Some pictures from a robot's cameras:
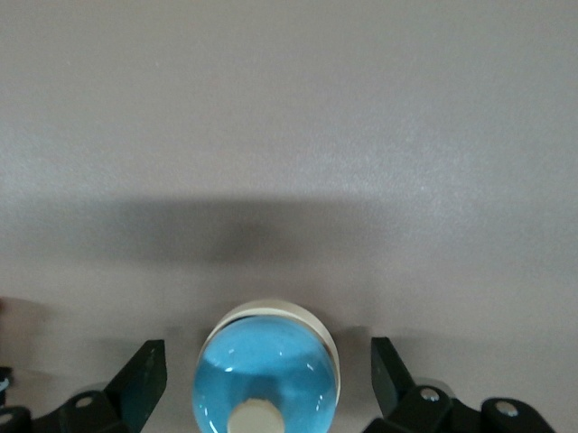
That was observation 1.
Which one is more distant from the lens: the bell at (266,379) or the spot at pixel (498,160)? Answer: The spot at pixel (498,160)
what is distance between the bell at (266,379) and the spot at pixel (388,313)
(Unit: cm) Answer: Approx. 6.3 cm
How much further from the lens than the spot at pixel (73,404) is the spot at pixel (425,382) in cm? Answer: Approx. 5.7 cm
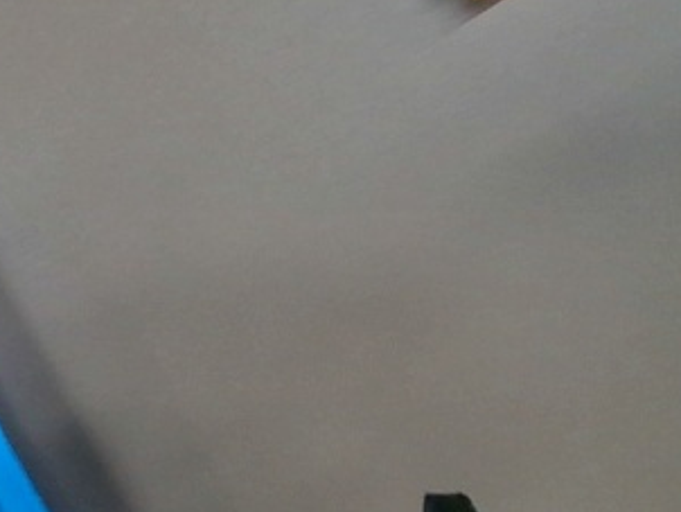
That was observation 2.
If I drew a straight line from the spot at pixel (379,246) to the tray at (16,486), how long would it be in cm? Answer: Approx. 16.6 cm
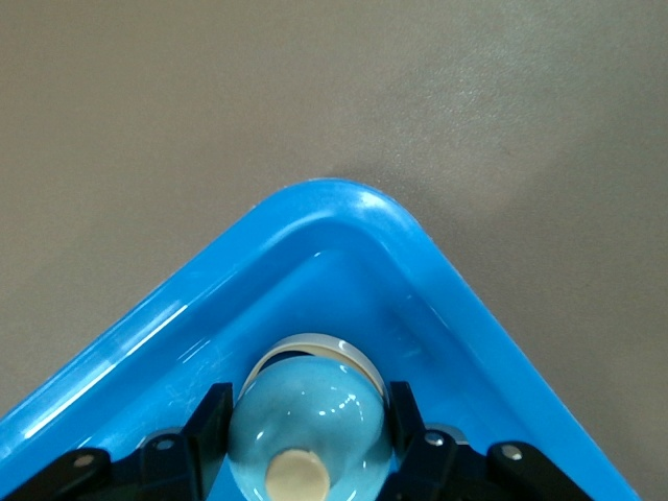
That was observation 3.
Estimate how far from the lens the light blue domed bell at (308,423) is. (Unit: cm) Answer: Approx. 12.5 cm
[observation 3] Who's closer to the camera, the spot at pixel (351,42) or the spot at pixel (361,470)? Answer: The spot at pixel (361,470)
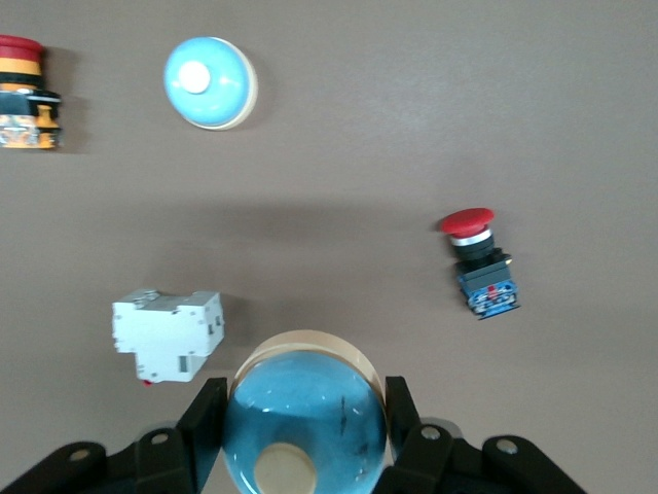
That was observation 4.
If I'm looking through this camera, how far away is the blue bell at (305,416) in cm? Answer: Approx. 12.7 cm
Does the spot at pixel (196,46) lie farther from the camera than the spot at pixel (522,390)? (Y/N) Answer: N
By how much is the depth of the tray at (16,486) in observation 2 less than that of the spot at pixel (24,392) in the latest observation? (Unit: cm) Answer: 4.9 cm
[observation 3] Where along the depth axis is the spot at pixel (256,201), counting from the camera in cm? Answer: Approx. 16.8 cm
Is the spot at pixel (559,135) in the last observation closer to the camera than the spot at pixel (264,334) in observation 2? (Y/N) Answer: Y
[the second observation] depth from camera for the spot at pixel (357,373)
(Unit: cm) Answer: Approx. 35.0 cm
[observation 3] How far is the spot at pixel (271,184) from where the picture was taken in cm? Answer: Approx. 16.8 cm
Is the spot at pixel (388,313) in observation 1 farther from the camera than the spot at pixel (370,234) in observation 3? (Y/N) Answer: Y
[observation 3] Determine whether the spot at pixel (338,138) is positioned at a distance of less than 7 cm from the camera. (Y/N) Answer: N
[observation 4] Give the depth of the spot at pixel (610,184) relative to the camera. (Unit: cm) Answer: Approx. 29.8 cm
